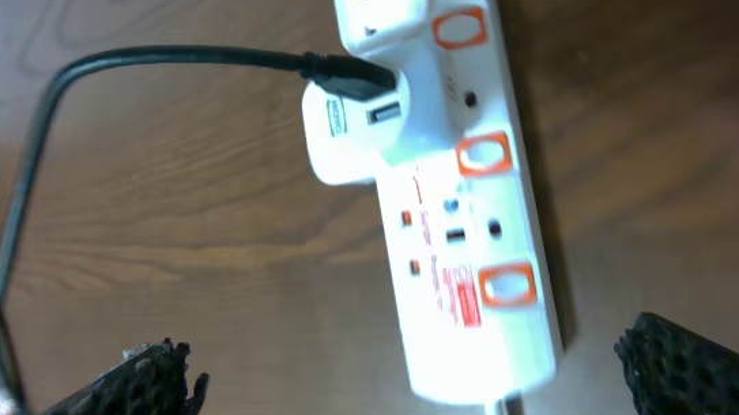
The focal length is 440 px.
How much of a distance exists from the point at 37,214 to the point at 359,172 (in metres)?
0.45

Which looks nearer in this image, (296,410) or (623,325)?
(623,325)

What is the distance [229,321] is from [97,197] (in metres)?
0.20

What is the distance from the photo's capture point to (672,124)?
0.531 feet

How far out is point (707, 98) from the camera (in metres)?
0.16

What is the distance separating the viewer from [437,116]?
15.7cm

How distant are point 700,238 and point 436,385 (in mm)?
120

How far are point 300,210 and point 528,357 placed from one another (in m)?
0.15

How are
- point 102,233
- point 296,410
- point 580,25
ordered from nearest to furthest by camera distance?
point 580,25
point 296,410
point 102,233

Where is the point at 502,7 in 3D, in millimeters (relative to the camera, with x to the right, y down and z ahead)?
(60, -90, 196)

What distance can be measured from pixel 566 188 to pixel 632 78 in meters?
0.05

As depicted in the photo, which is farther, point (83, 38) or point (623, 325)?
point (83, 38)

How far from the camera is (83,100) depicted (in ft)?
1.35

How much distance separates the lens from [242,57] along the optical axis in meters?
0.12

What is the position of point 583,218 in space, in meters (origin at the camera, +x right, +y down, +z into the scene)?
(0.090, 0.005, 0.181)

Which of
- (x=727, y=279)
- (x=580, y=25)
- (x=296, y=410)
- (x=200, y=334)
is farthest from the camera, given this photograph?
(x=200, y=334)

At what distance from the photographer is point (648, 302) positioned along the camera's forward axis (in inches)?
6.63

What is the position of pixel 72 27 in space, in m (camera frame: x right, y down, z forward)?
(-0.274, -0.166, 0.417)

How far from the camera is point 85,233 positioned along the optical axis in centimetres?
41.9

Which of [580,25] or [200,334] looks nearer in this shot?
[580,25]

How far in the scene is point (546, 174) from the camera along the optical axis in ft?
0.62

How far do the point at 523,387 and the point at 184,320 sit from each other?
25.9 cm

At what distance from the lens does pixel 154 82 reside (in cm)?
34.8
